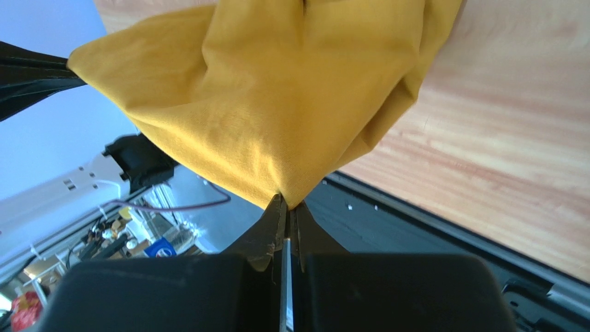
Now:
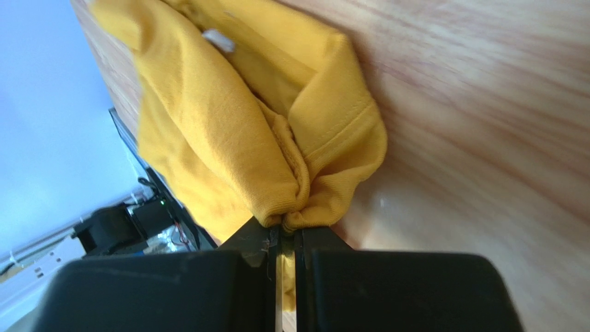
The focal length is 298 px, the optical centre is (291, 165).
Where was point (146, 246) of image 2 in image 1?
[173, 174]
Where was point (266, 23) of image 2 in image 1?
out of view
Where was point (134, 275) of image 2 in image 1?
on the gripper
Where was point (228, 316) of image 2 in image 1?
on the gripper
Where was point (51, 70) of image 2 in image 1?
[57, 36]
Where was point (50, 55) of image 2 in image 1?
[54, 19]
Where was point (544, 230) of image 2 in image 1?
out of view
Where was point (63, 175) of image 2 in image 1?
[77, 156]
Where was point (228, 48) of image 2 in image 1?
out of view
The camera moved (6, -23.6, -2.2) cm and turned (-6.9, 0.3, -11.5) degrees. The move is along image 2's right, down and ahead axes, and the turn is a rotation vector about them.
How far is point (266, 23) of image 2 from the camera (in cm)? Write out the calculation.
In image 1: out of view, so can't triangulate
Depth by eye ≈ 13.5 cm
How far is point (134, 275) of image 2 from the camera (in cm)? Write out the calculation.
In image 1: it moves with the camera, so can't triangulate
Depth by eye ≈ 3.3 cm
